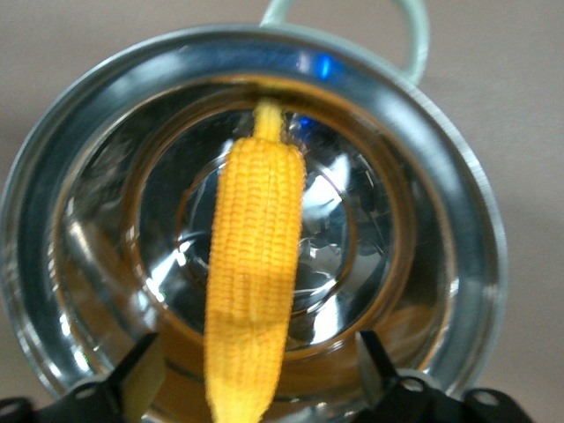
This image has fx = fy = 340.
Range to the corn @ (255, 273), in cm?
18.5
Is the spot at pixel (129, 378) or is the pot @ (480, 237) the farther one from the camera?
pot @ (480, 237)
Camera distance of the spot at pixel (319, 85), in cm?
16.3
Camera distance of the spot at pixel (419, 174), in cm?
17.2
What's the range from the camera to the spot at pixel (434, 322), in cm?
19.6
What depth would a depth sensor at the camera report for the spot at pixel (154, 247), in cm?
26.1
